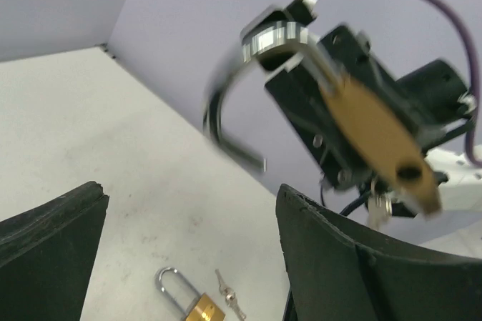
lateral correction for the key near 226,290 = 50 mm right
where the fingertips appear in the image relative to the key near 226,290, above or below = above
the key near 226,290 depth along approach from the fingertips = 65 mm
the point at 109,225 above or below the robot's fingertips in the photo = below
